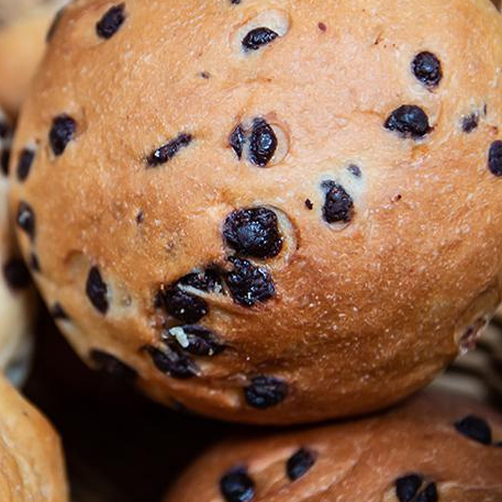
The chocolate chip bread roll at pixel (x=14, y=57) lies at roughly fifteen inches from the camera.
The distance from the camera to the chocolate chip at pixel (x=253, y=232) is twelve inches.
